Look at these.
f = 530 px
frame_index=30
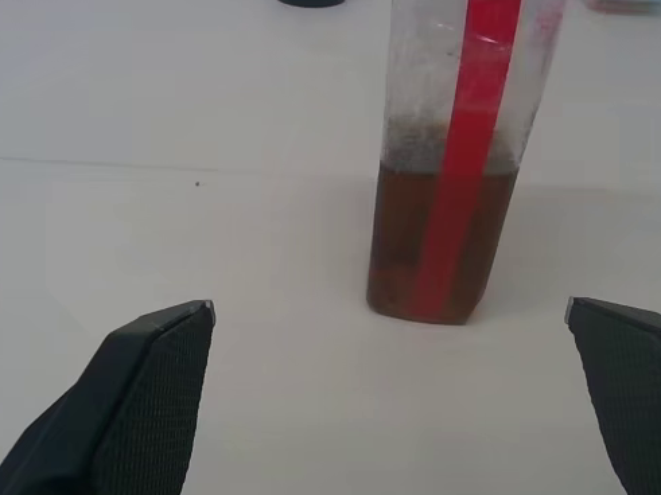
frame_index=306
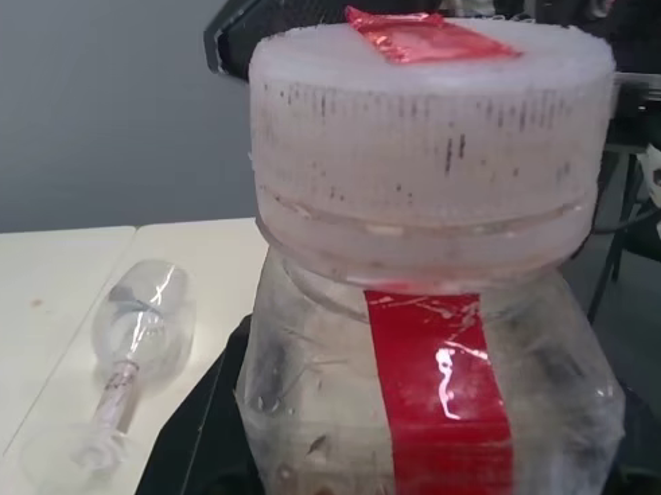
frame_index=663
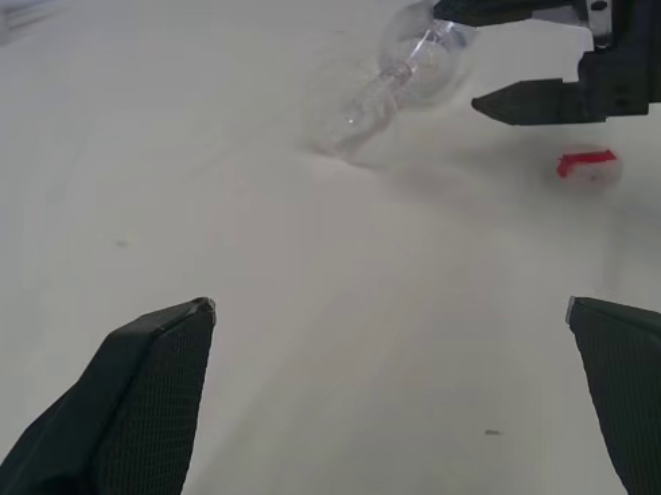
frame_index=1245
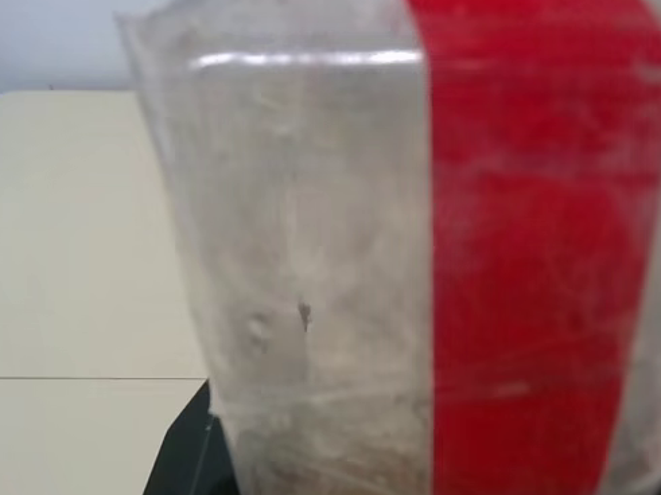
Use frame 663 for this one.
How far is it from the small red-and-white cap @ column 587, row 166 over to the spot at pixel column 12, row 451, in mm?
Roughly 360 millimeters in a straight line.
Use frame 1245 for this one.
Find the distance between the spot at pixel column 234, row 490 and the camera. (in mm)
Looks like 62 millimeters.
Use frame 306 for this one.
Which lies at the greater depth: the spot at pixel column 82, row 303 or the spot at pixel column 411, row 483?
The more distant is the spot at pixel column 82, row 303.
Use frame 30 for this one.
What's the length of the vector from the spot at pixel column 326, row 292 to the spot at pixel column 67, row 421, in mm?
My estimate is 155 millimeters.
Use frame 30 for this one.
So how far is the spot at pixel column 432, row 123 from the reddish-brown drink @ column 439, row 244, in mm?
It's about 41 millimeters.
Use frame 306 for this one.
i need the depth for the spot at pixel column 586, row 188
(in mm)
Roughly 60 millimeters.
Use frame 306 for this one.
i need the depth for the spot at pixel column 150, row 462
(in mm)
63 millimeters, roughly.
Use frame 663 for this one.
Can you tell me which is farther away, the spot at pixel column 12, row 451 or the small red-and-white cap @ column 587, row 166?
The small red-and-white cap @ column 587, row 166 is farther.
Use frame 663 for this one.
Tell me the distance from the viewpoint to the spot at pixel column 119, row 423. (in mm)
Around 63 millimeters.
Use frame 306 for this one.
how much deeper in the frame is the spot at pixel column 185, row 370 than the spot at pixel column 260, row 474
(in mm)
353 millimeters farther.
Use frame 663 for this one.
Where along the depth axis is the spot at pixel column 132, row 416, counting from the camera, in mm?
It's roughly 67 millimeters from the lens.
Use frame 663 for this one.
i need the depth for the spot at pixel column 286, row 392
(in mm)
I'd estimate 226 millimeters.
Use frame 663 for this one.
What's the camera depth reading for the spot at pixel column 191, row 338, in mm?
Approximately 90 millimeters.
